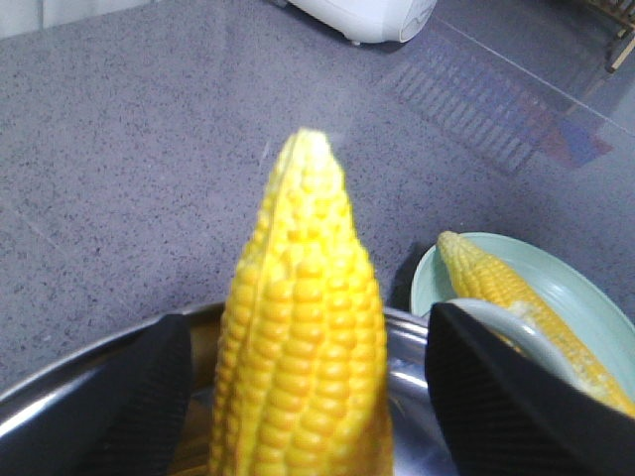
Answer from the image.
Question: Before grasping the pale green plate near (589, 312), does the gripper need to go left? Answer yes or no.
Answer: no

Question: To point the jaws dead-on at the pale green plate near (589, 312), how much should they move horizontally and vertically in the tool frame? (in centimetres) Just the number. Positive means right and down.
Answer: [21.2, 12.7]

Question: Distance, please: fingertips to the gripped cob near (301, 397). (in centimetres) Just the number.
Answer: 2.4

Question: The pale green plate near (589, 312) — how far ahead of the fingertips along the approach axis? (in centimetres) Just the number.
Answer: 20.6

